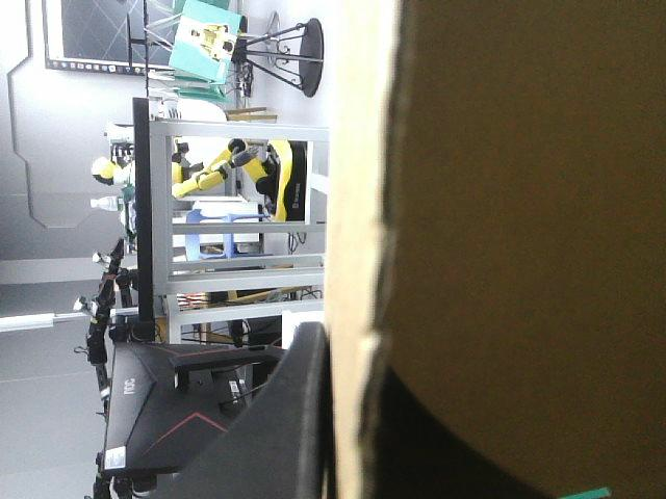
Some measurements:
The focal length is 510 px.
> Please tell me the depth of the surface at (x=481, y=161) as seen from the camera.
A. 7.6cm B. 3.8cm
A. 7.6cm
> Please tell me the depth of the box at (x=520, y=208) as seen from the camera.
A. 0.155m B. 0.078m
B. 0.078m
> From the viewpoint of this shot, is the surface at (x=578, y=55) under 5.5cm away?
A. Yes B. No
B. No
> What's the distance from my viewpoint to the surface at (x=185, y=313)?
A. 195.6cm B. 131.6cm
A. 195.6cm
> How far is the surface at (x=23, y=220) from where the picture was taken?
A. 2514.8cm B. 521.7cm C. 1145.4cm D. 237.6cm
B. 521.7cm
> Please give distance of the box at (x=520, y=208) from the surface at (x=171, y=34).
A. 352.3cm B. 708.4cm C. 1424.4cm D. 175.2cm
A. 352.3cm
